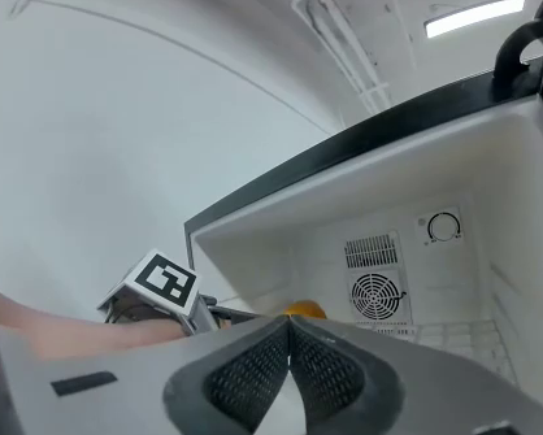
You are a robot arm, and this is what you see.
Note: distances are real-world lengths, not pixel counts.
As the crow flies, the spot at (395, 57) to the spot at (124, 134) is 3282 mm.
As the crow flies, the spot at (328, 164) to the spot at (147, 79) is 794 mm.
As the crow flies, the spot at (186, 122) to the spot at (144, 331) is 706 mm.
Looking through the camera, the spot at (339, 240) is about 326 mm away.
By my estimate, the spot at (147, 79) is 559 mm from the camera.
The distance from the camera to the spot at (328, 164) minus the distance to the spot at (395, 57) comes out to -1840 mm.
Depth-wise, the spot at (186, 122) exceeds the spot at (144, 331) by 513 mm.
